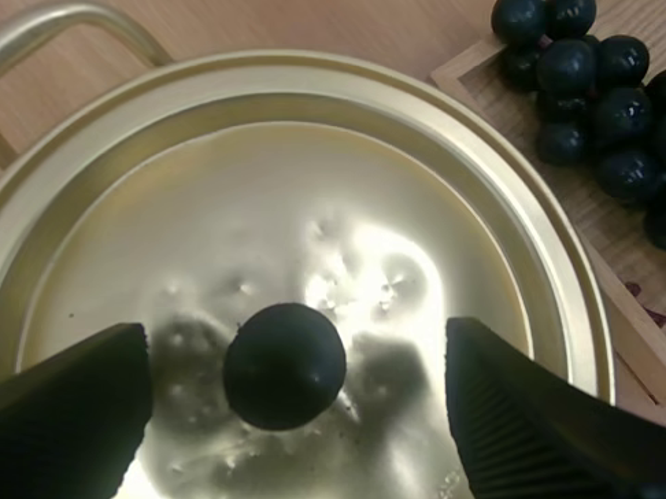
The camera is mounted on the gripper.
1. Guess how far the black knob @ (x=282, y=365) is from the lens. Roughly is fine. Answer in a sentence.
The z-distance from the camera to the black knob @ (x=282, y=365) is 4 in.
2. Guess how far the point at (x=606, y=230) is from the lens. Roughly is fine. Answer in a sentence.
The z-distance from the camera to the point at (x=606, y=230) is 8 in.
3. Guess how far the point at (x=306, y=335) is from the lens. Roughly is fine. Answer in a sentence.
The z-distance from the camera to the point at (x=306, y=335) is 4 in.
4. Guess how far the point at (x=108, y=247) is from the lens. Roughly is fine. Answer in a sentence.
The z-distance from the camera to the point at (x=108, y=247) is 6 in.
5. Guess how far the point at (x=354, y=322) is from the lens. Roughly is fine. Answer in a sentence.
The z-distance from the camera to the point at (x=354, y=322) is 5 in.
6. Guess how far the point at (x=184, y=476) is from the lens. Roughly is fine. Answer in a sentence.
The z-distance from the camera to the point at (x=184, y=476) is 5 in.
